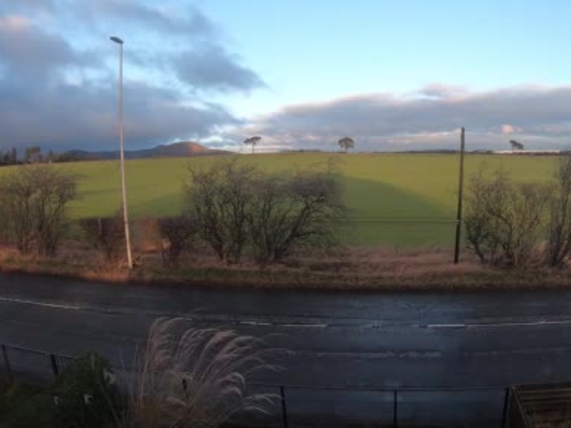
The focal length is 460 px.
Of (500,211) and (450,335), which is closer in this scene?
(450,335)

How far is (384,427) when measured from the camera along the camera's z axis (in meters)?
7.73

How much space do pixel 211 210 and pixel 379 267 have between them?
8.29 metres

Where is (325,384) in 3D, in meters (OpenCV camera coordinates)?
(0.86, 3.53, 9.58)

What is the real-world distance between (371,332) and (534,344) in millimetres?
4219

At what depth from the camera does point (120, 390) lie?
6.01 m

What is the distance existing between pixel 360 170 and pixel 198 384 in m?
58.4

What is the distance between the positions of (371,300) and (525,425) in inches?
381

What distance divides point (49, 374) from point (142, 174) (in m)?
56.0

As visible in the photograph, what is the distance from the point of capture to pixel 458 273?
17775 millimetres

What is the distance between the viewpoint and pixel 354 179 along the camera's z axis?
54.5 meters

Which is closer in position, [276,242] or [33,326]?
[33,326]

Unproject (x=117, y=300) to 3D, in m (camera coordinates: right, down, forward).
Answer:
(-5.61, 2.91, 16.55)

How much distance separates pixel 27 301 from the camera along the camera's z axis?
1698cm

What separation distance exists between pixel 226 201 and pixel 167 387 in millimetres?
16695

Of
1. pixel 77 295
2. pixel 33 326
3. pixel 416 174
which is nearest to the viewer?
pixel 33 326

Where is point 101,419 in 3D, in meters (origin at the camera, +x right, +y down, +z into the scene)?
(-1.97, 2.24, 5.38)

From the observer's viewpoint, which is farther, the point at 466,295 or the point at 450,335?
the point at 466,295

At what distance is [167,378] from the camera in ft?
17.7

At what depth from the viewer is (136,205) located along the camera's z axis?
41663mm

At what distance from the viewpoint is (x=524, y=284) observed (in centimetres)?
1632

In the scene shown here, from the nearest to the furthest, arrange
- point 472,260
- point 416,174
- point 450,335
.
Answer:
point 450,335
point 472,260
point 416,174

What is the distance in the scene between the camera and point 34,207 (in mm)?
26036
